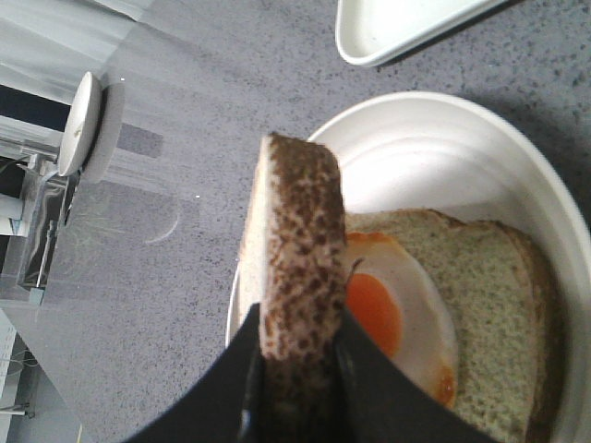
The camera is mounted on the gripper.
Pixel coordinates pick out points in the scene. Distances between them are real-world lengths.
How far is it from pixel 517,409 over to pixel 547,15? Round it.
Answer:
0.15 metres
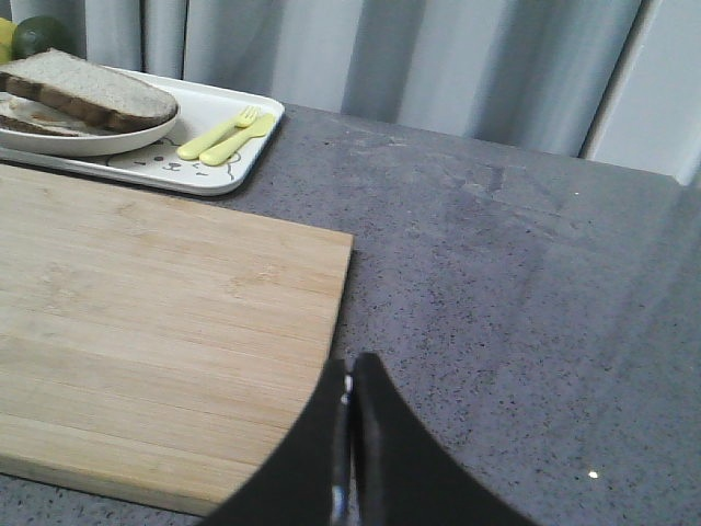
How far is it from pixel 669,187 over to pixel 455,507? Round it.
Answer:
0.75 metres
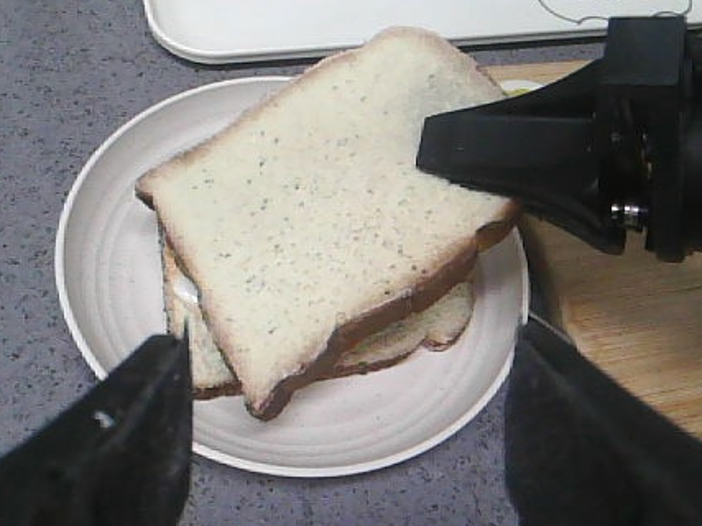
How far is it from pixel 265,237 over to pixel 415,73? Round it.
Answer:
0.09 metres
